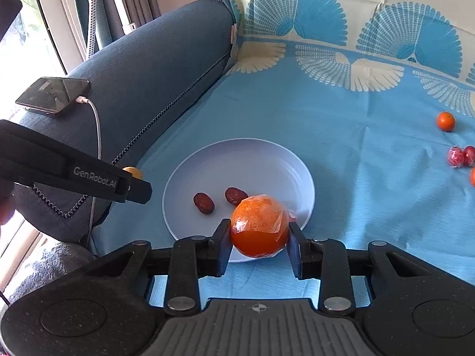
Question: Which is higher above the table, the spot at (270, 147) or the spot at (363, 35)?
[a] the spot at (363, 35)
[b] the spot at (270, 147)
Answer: [a]

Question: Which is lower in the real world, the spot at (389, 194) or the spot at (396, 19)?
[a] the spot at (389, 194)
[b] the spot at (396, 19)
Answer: [a]

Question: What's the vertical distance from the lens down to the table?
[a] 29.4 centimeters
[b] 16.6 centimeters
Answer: [a]

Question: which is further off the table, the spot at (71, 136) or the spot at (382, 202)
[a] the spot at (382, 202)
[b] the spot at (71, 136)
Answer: [b]

